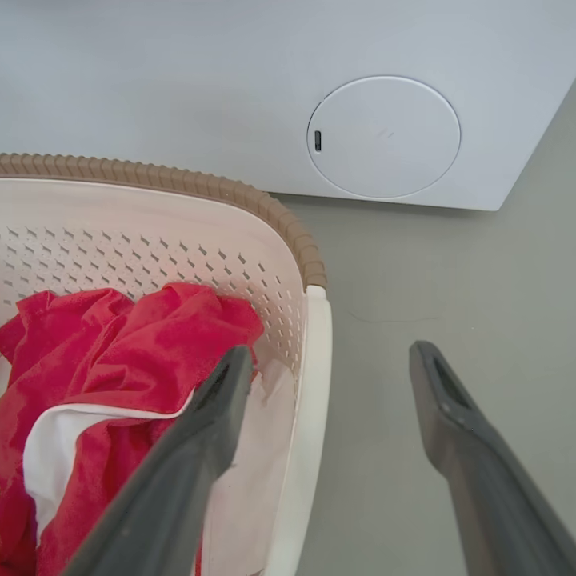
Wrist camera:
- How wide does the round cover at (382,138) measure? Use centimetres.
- 12.2 centimetres
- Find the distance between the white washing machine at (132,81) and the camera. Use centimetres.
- 29.6 centimetres
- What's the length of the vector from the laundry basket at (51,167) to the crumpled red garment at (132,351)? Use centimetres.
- 11.1 centimetres
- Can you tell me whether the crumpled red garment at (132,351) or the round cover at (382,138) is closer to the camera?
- The crumpled red garment
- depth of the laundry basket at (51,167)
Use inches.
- 8.3 inches
